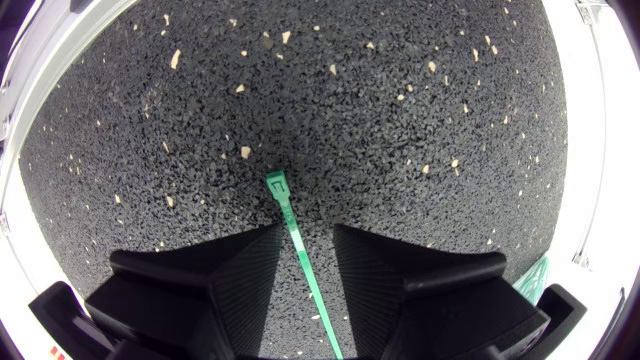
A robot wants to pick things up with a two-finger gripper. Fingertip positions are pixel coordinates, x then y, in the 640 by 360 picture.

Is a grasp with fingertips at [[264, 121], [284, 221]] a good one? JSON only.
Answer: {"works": false, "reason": "slips"}

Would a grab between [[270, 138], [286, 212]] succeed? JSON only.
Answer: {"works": false, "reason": "slips"}

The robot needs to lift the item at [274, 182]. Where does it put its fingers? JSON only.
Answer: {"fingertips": [[233, 184], [325, 169]]}

